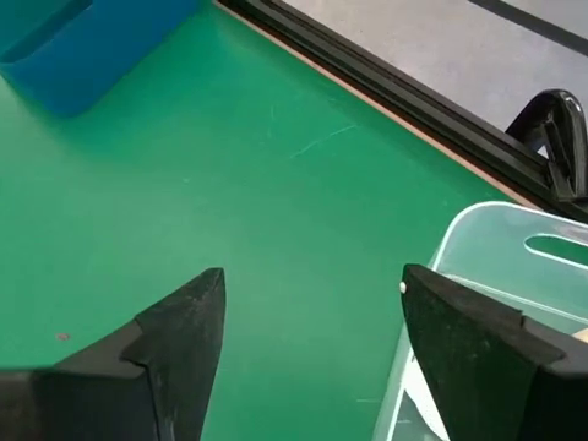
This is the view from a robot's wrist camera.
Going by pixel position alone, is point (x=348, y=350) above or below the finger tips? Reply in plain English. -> Point (x=348, y=350) appears below the finger tips in the shot.
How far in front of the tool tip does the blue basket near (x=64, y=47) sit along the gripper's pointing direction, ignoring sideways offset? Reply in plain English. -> In the pointing direction, the distance still to close between the jaws and the blue basket is 8.1 inches.
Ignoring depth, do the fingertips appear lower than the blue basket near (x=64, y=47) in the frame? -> Yes.
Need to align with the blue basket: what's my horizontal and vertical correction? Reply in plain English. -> In the wrist camera view, aligning the jaws with the blue basket takes a move of 6.1 inches to the left and 2.8 inches up.
